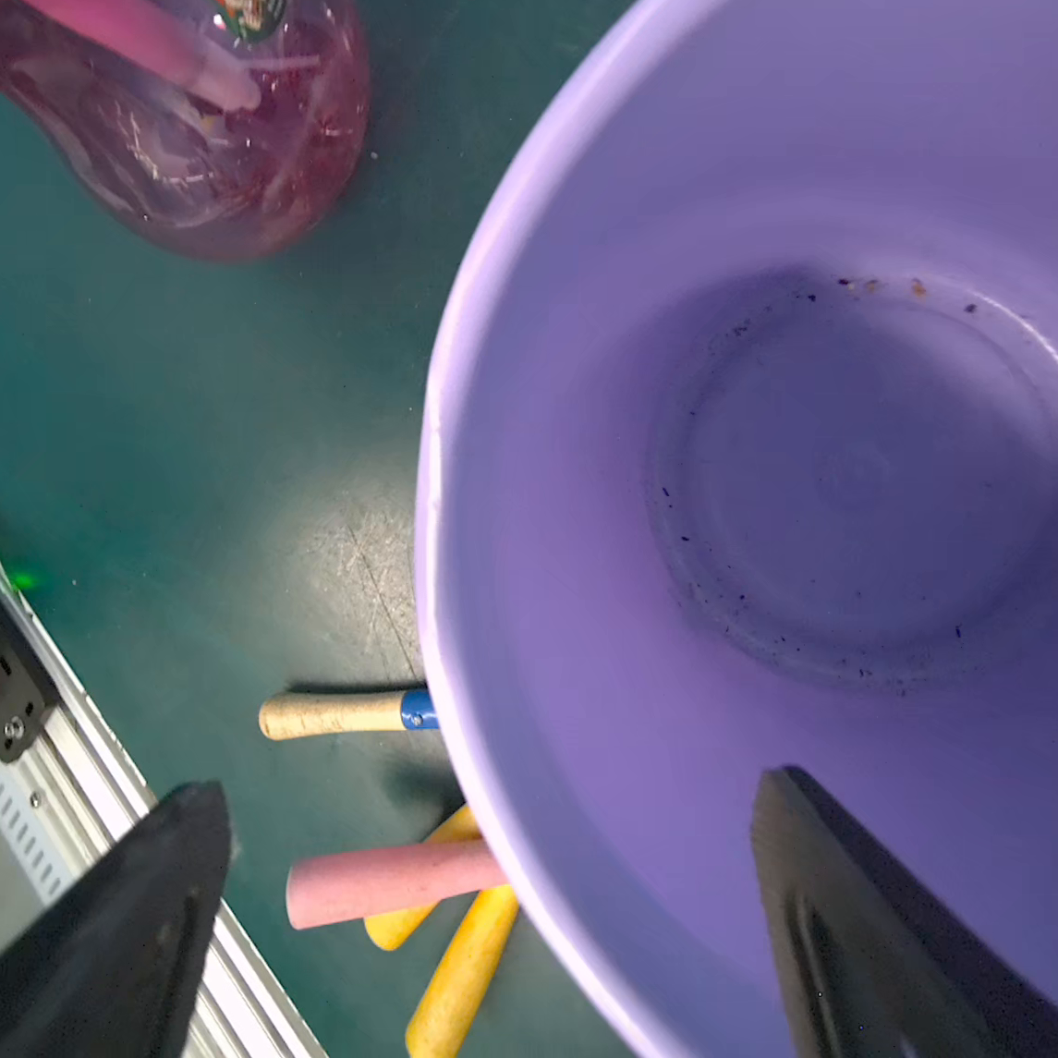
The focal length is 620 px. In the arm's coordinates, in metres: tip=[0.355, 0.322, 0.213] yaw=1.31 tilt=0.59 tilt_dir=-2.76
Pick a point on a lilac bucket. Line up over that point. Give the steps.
Lilac bucket: at (881, 493)
Spot straight below the gripper: (535, 764)
Offset right in the image: about 0.091 m
Offset up in the image: about 0.045 m
Image right, in the arm's axes = (cos(yaw), sin(yaw)) = (cos(1.31), sin(1.31)) = (0.258, 0.966)
Image up, in the arm's axes = (-sin(yaw), cos(yaw)) = (-0.966, 0.258)
Move = offset right * image right + offset up * image up = 0.091 * (0.258, 0.966) + 0.045 * (-0.966, 0.258) = (-0.020, 0.100) m
New position = tip + move = (0.355, 0.322) + (-0.020, 0.100) = (0.335, 0.422) m
Distance to move = sqrt((-0.020)^2 + 0.100^2) = 0.102 m
Lined up before the move (within 0.02 m)? 0.102 >= 0.02, so no
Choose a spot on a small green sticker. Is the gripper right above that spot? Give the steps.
Small green sticker: at (241, 1)
Spot straight below the gripper: (535, 764)
Offset right in the image: about -0.121 m
Offset up in the image: about 0.203 m
Image right, in the arm's axes = (cos(yaw), sin(yaw)) = (cos(1.31), sin(1.31)) = (0.258, 0.966)
Image up, in the arm's axes = (-sin(yaw), cos(yaw)) = (-0.966, 0.258)
Move = offset right * image right + offset up * image up = -0.121 * (0.258, 0.966) + 0.203 * (-0.966, 0.258) = (-0.227, -0.065) m
New position = tip + move = (0.355, 0.322) + (-0.227, -0.065) = (0.128, 0.257) m
Distance to move = sqrt((-0.227)^2 + (-0.065)^2) = 0.236 m
Lined up (within 0.02 m)? 0.236 >= 0.02, so no
